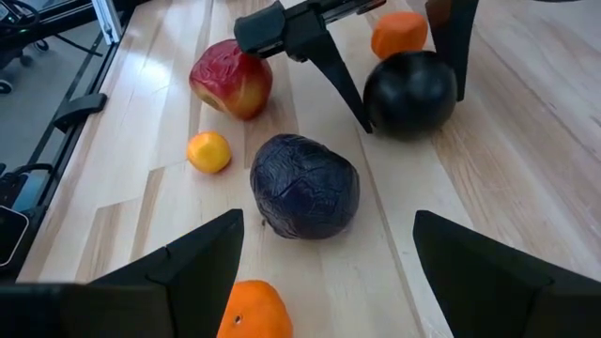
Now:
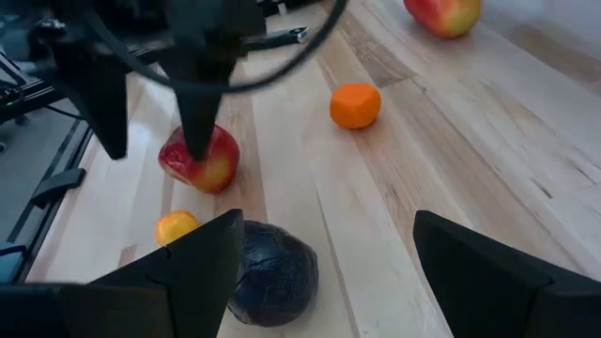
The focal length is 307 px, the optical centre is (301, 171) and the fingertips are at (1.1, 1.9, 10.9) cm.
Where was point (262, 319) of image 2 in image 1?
[307, 229]
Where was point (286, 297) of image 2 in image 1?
[333, 207]
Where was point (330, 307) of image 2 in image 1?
[368, 228]
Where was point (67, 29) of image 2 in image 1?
out of view
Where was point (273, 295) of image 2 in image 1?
[321, 203]
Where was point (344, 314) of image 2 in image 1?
[382, 236]
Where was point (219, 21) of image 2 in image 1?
out of view
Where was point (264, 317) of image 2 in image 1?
[309, 227]
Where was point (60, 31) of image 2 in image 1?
out of view
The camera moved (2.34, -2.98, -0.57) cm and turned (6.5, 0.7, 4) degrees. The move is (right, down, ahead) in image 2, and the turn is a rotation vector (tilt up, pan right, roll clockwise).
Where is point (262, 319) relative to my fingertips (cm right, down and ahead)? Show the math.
Same point in image 1: (307, 229)
Lens distortion: small
Corrected for the turn = (307, 229) rotated by (-6.5, -0.7, -4) degrees = (309, 266)
Disparity in y = 266 − 319 = -53 px
Pixels from centre = 266 − 171 = 95 px
Depth = (focal length × move down − pixels from centre × move ahead) ÷ disparity = (307 × (-2.98) − 95 × (-0.57)) ÷ (-53) = (-914.86 − (-54.15)) ÷ (-53) = -860.71 ÷ (-53) = 16.2 cm
Right of the camera = (x − centre x) × depth ÷ focal length = (262 − 301) × 16.2 ÷ 307 = -2.1 cm
Down from the camera = (y − centre y) × depth ÷ focal length = (319 − 171) × 16.2 ÷ 307 = 7.8 cm
Offset = (right, down, depth) − fingertips = (-2.1, 7.8, 16.2) − (1.1, 1.9, 10.9) = (-3.2, 5.9, 5.3) cm
Between the fingers? no
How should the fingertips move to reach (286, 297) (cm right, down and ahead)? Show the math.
Same point in image 1: (333, 207)
Lens distortion: small
Corrected for the turn = (333, 207) rotated by (-6.5, -0.7, -4) degrees = (334, 241)
Disparity in y = 241 − 297 = -56 px
Pixels from centre = 241 − 171 = 70 px
Depth = (focal length × move down − pixels from centre × move ahead) ÷ disparity = (307 × (-2.98) − 70 × (-0.57)) ÷ (-56) = (-914.86 − (-39.9)) ÷ (-56) = -874.96 ÷ (-56) = 15.6 cm
Right of the camera = (x − centre x) × depth ÷ focal length = (286 − 301) × 15.6 ÷ 307 = -0.8 cm
Down from the camera = (y − centre y) × depth ÷ focal length = (297 − 171) × 15.6 ÷ 307 = 6.4 cm
Offset = (right, down, depth) − fingertips = (-0.8, 6.4, 15.6) − (1.1, 1.9, 10.9) = (-1.9, 4.5, 4.7) cm
Between the fingers? no
